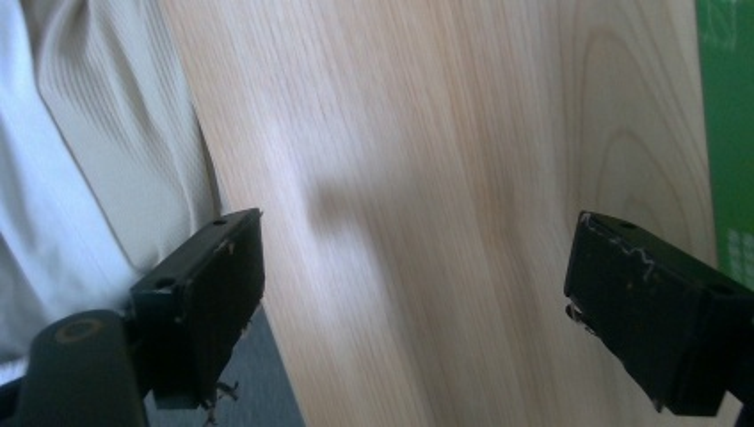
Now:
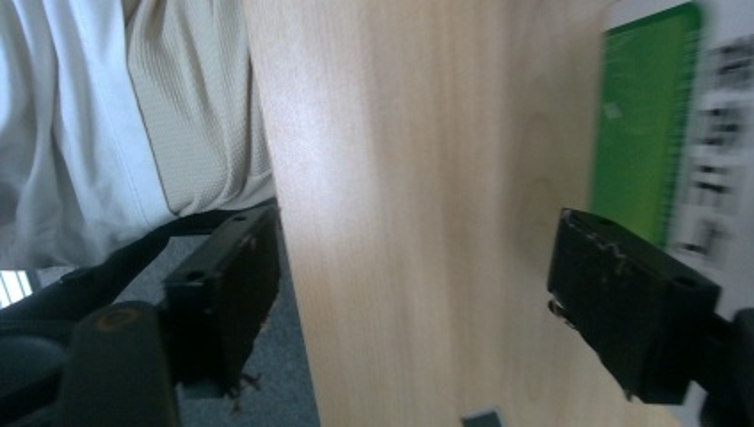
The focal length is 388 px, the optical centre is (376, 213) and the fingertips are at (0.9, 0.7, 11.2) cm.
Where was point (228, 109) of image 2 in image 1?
[173, 125]
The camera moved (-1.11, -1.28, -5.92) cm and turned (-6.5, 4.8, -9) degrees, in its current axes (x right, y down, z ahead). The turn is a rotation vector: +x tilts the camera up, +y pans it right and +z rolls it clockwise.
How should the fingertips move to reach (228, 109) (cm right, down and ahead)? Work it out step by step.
Match in image 1: (173, 125)
Lens distortion: small
Corrected for the turn = (173, 125) rotated by (6.5, -4.8, 9) degrees = (142, 35)
Shift in x = 142 - 228 = -86 px
Pixels from centre = 142 - 376 = -234 px
Depth = (focal length · move right - pixels from centre · move ahead) / shift = (388 · (-1.11) - (-234) · (-5.92)) / (-86) = (-430.68 - 1385.28) / (-86) = -1815.96 / (-86) = 21.1 cm
Right of the camera = (x - centre x) · depth / focal length = (228 - 376) · 21.1 / 388 = -8.0 cm
Down from the camera = (y - centre y) · depth / focal length = (109 - 213) · 21.1 / 388 = -5.7 cm
From the fingertips = (right, down, depth) - fingertips = (-8.0, -5.7, 21.1) - (0.9, 0.7, 11.2) = (-8.9, -6.4, 9.9) cm
Would closing now pinch that exact spot? no
